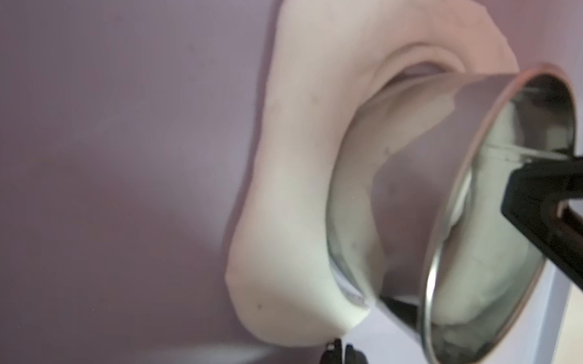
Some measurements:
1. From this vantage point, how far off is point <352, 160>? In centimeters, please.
approximately 8.0 cm
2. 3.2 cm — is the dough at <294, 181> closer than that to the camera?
no
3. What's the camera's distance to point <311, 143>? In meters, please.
approximately 0.077 m
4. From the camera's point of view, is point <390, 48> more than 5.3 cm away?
yes
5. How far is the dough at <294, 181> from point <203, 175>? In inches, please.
approximately 0.8 in
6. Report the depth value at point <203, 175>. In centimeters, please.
approximately 6.8 cm
